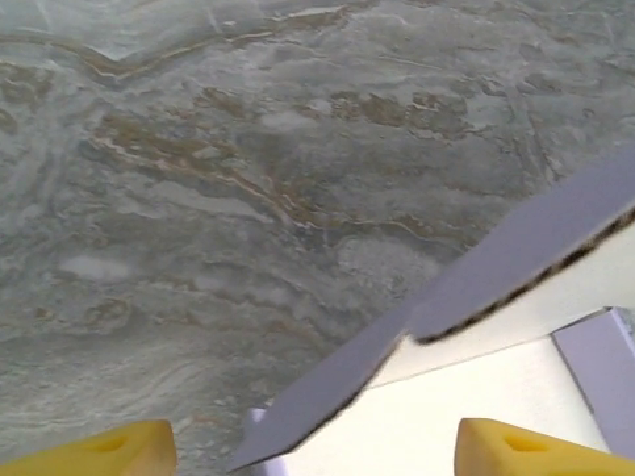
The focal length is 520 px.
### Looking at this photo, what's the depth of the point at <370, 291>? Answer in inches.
Its depth is about 12.2in.

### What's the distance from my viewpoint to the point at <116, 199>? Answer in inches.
Maybe 11.1in.

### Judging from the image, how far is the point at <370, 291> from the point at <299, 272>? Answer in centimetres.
Roughly 4.5cm.

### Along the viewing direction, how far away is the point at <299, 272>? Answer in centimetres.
Looks like 30.0cm.

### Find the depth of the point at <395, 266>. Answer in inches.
About 12.8in from the camera.

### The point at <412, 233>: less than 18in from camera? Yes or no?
Yes

